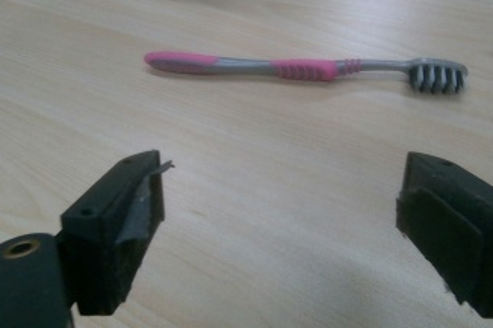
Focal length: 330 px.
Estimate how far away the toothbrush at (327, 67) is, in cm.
18.9
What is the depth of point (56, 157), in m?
0.178
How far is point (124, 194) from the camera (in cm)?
7.3
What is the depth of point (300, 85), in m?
0.192
